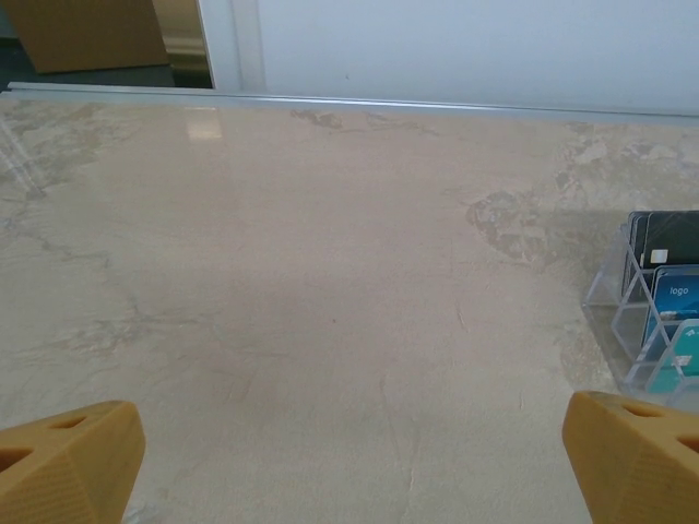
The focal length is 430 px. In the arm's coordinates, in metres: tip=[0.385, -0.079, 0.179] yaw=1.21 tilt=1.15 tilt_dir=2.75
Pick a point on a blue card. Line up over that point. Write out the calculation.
Blue card: at (685, 343)
Where the gripper would land: below the image
Gap right in the image ≈ 0.206 m
Gap up in the image ≈ 0.087 m
Image right, in the arm's axes = (cos(yaw), sin(yaw)) = (cos(1.21), sin(1.21)) = (0.353, 0.936)
Image up, in the arm's axes = (-sin(yaw), cos(yaw)) = (-0.936, 0.353)
Move = gap right × image right + gap up × image up = 0.206 × (0.353, 0.936) + 0.087 × (-0.936, 0.353) = (-0.009, 0.224) m
Target = tip + move = (0.385, -0.079) + (-0.009, 0.224) = (0.376, 0.145) m
Length of the move = √((-0.009)² + 0.224²) = 0.224 m
Already lined up (within 0.02 m)? 0.224 ≥ 0.02, so no
